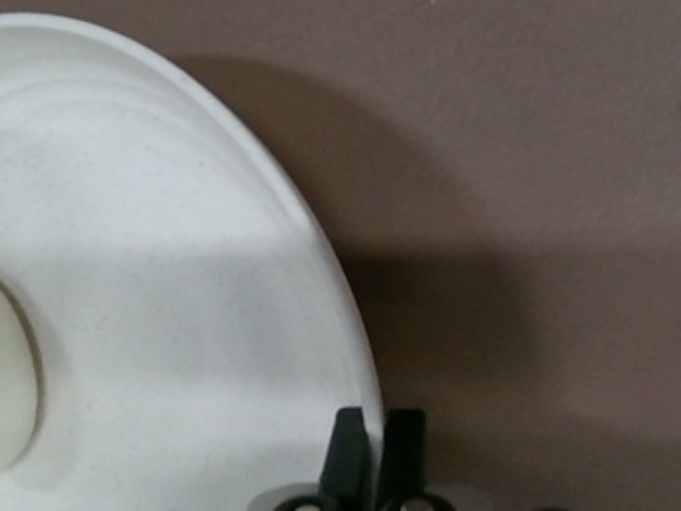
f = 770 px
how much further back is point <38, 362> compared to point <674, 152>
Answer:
by 76 millimetres
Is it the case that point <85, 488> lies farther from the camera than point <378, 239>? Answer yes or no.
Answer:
yes
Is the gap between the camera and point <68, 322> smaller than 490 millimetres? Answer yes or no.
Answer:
yes
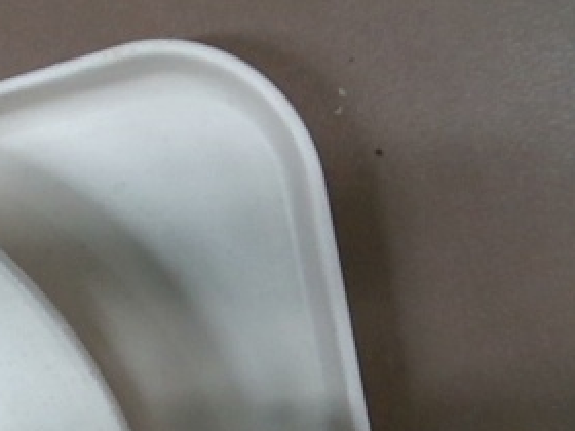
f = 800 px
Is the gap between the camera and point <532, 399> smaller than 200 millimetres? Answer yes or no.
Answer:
yes
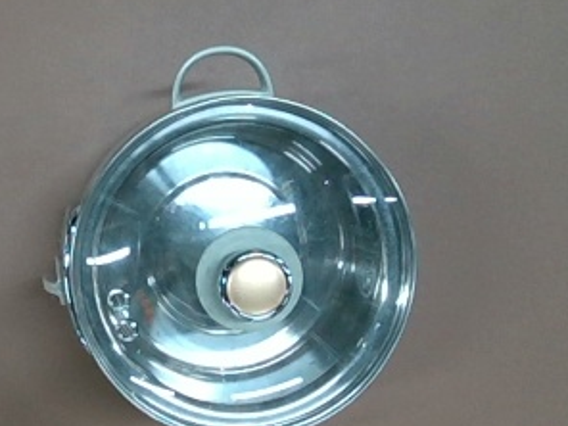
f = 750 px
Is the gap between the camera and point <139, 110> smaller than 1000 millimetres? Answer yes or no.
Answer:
yes
